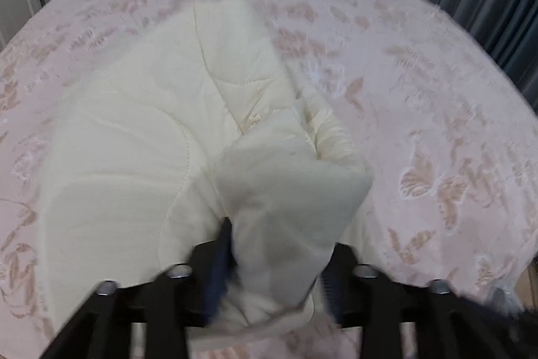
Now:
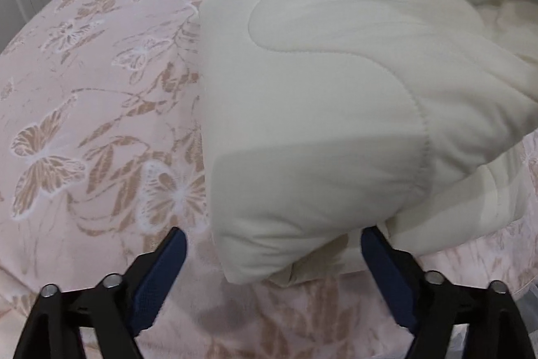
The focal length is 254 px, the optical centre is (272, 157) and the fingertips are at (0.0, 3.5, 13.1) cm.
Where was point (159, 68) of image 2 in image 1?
[39, 176]
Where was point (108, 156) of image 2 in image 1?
[16, 261]
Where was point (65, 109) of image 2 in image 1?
out of view
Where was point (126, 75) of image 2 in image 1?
[20, 185]
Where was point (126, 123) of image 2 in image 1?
[22, 232]
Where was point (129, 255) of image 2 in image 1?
[38, 332]
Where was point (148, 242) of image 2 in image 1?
[46, 323]
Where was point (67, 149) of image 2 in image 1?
out of view
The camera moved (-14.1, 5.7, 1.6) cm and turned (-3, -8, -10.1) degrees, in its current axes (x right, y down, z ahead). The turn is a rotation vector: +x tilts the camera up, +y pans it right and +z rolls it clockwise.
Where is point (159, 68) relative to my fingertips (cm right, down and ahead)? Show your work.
In image 1: (39, 176)
Lens distortion: too large to triangulate
Depth ~ 24.0 cm
Right of the camera ~ -12.0 cm
Down from the camera ~ -9.5 cm
From the fingertips = (right, down, depth) - fingertips = (-12.0, -9.5, 24.0) - (0.0, 3.5, 13.1) = (-12.0, -13.0, 10.9) cm
Would closing now pinch that exact spot? no
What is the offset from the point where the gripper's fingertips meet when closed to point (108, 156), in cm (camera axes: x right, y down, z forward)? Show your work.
In image 1: (16, 261)
Lens distortion: too large to triangulate
Depth ~ 17.8 cm
Right of the camera ~ -13.5 cm
Down from the camera ~ 0.0 cm
From the fingertips = (right, down, depth) - fingertips = (-13.5, 0.0, 17.8) - (0.0, 3.5, 13.1) = (-13.5, -3.5, 4.7) cm
Would closing now pinch that exact spot? no
